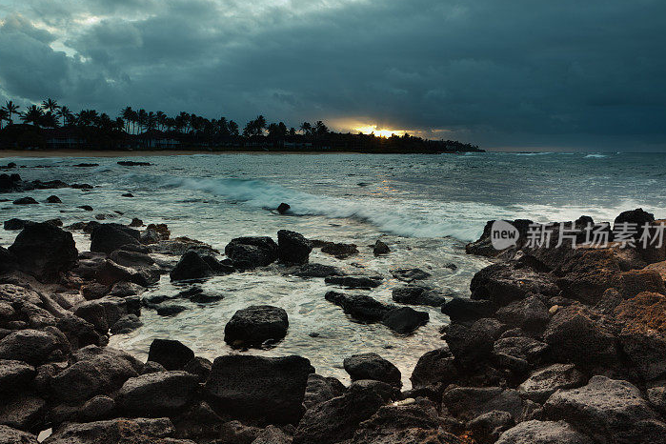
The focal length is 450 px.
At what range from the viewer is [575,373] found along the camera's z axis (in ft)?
13.6

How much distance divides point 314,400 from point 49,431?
2.21 meters

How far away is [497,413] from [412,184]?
1192 inches

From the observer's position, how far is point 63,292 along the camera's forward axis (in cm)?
736

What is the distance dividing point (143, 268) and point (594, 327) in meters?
7.63

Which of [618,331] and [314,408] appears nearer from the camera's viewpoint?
[314,408]

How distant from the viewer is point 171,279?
8400 mm

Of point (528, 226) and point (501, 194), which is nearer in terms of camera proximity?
point (528, 226)

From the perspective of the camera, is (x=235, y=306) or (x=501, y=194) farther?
(x=501, y=194)

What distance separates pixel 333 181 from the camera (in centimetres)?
3581

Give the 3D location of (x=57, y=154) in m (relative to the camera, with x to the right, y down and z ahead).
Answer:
(-47.52, -11.57, 76.92)

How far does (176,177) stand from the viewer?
36445 mm

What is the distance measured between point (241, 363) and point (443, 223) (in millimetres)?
11553

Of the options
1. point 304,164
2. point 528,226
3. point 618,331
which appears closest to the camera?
point 618,331

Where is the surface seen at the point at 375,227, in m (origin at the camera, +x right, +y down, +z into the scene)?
(1.43, 0.18, 15.18)

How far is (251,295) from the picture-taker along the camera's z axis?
7.66 m

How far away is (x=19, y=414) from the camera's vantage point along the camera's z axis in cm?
348

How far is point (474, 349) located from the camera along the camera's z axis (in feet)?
15.8

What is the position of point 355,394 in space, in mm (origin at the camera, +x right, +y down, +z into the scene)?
(175, 1333, 3445)

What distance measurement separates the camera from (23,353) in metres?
4.15

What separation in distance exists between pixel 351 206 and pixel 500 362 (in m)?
15.0

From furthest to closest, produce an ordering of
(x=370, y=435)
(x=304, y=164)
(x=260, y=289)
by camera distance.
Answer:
(x=304, y=164) → (x=260, y=289) → (x=370, y=435)

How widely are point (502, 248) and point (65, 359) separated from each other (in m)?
9.04
